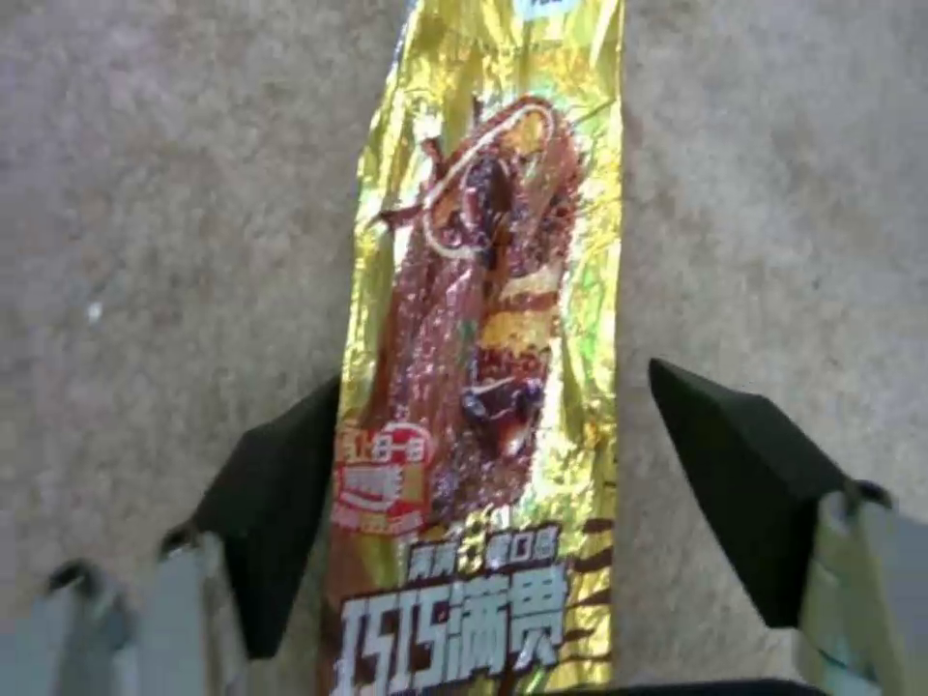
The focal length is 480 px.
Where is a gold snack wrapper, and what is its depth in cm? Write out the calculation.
Pixel: (469, 576)
Opposite edges: (347, 344), (614, 349)
Apparent span = √((614 - 347)² + (349 - 344)²) = 267 px
Real span ≈ 7.1 cm
Depth = focal length · real span / apparent span = 480 · 7.1 / 267 = 12.8 cm
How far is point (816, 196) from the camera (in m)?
0.159
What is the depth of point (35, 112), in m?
0.125
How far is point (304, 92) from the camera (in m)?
0.136
